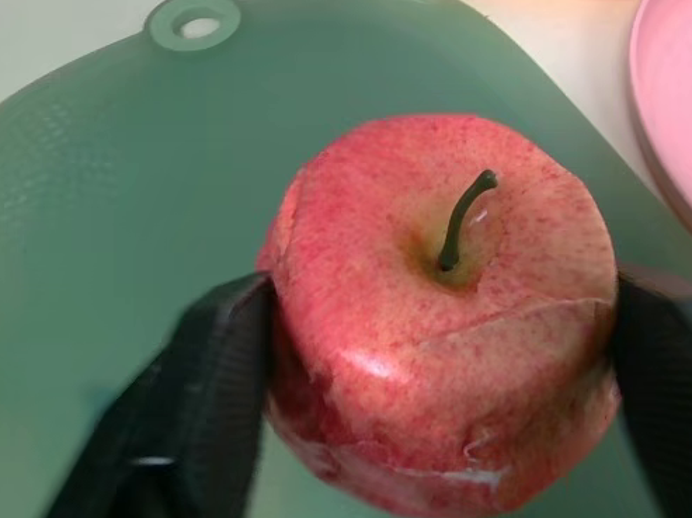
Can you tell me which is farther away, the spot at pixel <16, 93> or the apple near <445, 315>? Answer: the spot at pixel <16, 93>
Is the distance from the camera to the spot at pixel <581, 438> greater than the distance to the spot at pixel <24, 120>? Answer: no
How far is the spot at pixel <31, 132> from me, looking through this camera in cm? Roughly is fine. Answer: 19 cm
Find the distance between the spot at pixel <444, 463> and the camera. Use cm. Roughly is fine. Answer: 8 cm
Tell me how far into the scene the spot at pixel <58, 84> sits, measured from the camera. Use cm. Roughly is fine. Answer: 20 cm
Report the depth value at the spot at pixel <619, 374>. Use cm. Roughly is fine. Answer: 9 cm
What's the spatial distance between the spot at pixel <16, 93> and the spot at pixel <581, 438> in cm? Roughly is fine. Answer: 21 cm
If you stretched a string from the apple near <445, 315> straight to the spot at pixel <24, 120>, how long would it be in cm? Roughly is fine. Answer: 18 cm
